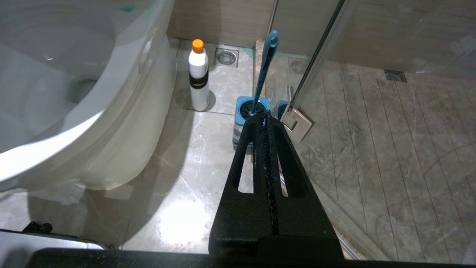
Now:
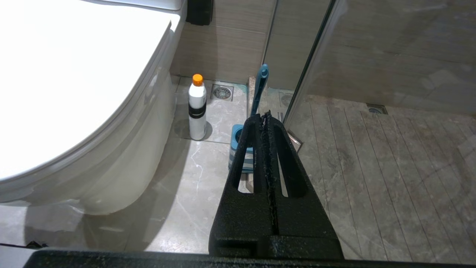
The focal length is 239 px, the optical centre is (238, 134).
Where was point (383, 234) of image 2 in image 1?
[391, 211]
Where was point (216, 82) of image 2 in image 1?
[220, 46]
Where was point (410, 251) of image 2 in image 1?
[418, 228]
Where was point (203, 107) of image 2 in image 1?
[204, 76]
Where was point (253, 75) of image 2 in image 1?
[260, 38]
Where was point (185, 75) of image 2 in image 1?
[186, 37]
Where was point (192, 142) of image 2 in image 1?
[194, 113]
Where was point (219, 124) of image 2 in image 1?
[223, 93]
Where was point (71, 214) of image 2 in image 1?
[73, 189]
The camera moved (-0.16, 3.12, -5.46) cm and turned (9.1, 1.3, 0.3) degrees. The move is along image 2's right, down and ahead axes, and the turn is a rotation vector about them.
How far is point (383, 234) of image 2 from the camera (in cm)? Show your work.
Same point in image 1: (391, 211)
Lens distortion: small
Without the rotation = (391, 211) rotated by (-9.1, -1.3, -0.3) degrees = (394, 253)
Shift in y = 253 - 234 = 19 px
Pixels from centre = 253 - 134 = 119 px
Depth = (focal length * move down - pixels from centre * move ahead) / shift = (239 * 3.12 - 119 * (-5.46)) / 19 = (745.68 - (-649.74)) / 19 = 1395.42 / 19 = 73.4 cm
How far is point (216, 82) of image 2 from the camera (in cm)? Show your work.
Same point in image 1: (220, 46)
Lens distortion: small
Without the rotation = (220, 46) rotated by (-9.1, -1.3, -0.3) degrees = (215, 87)
Shift in y = 87 - 82 = 5 px, too small to triangulate
Estimated depth: about 114.9 cm
